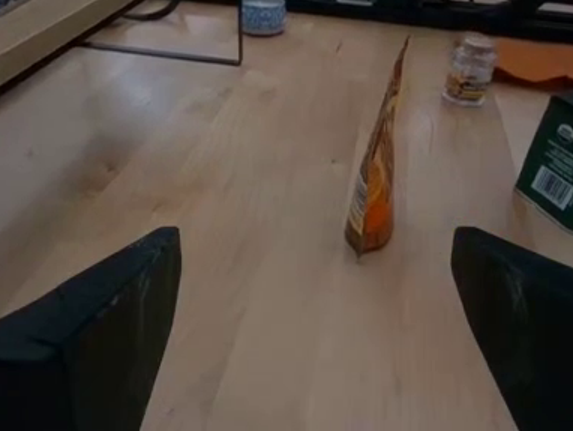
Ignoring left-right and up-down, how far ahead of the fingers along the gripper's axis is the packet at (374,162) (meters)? 0.168
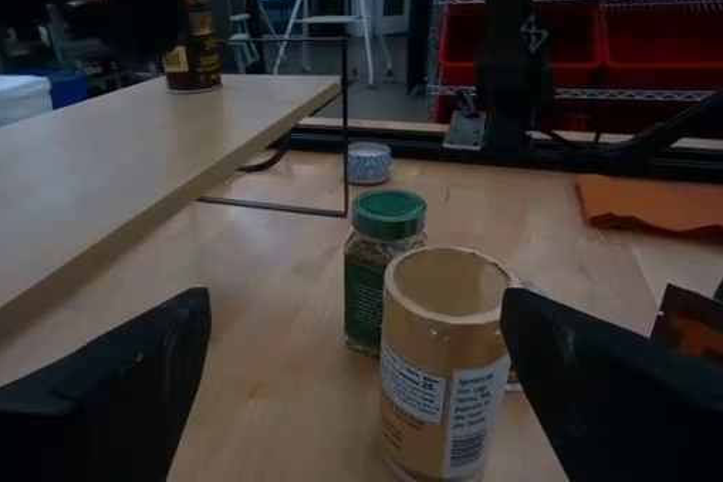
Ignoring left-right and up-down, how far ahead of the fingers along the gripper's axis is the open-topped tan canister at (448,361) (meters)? 0.062
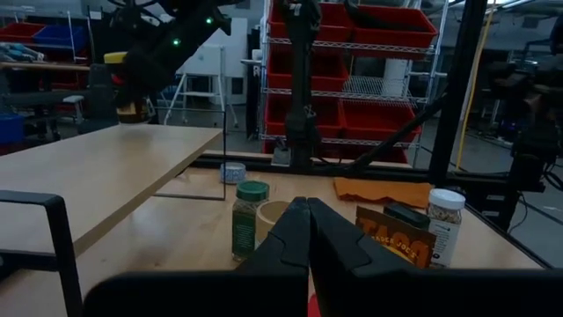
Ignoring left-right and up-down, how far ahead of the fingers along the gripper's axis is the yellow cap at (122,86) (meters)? 0.341
